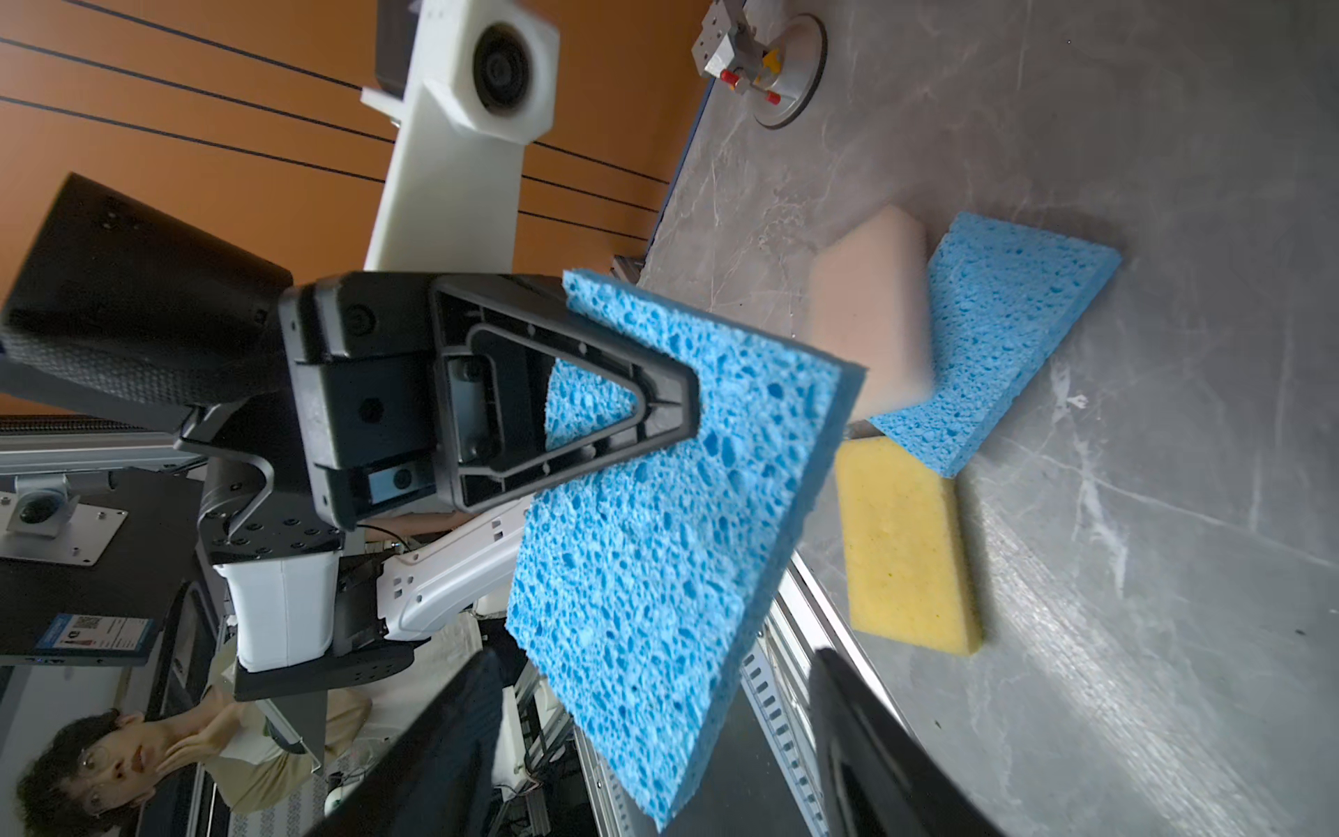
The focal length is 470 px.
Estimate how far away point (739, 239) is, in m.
0.43
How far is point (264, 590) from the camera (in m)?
0.26
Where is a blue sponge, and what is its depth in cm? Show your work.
Location: (1015, 280)
Edges: (929, 288), (1037, 370)
Size in pixels = √((1037 - 929)² + (370 - 288)²) = 136 px
Real size ≈ 6.8 cm
Distance = focal length × real size / size in pixels = 470 × 6.8 / 136 = 23.5 cm
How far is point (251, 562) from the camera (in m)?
0.24
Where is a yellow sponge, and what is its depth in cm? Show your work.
Location: (909, 582)
Edges: (845, 554), (961, 541)
Size in pixels = √((961 - 845)² + (554 - 541)²) = 117 px
Real size ≈ 6.8 cm
Distance = focal length × real size / size in pixels = 470 × 6.8 / 117 = 27.3 cm
